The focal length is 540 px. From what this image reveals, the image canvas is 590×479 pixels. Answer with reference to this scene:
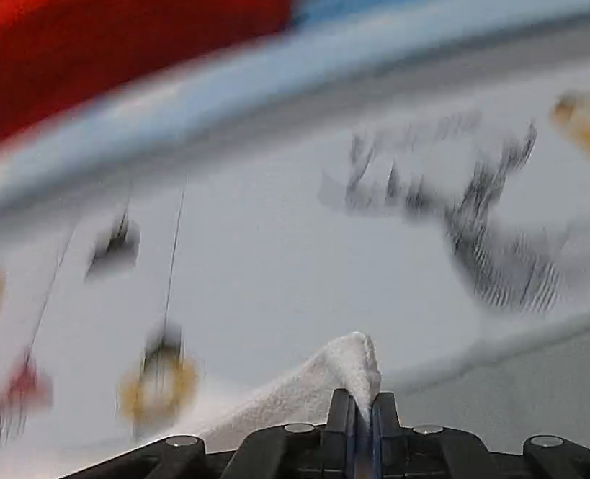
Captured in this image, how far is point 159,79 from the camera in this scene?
0.755 meters

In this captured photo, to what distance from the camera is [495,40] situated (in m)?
0.586

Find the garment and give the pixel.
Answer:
[256,414]

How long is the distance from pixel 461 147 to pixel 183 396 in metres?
0.290

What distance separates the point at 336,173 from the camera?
0.449 m

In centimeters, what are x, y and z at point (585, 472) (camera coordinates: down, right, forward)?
(3.8, 4.6, 7.2)

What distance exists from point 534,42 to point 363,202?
13.22 inches

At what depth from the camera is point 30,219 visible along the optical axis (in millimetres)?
586

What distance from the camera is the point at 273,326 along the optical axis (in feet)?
1.096

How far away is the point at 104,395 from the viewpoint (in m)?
0.332

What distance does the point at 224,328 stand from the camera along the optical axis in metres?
0.346

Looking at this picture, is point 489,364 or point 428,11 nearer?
point 489,364

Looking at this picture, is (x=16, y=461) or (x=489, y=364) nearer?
(x=489, y=364)

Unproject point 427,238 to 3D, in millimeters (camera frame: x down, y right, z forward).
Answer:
(-1, 88, 353)

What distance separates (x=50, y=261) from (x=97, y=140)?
222mm

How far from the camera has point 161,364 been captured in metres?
0.339

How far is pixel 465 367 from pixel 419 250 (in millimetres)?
100

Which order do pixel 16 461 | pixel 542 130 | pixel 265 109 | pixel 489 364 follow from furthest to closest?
pixel 265 109, pixel 542 130, pixel 16 461, pixel 489 364
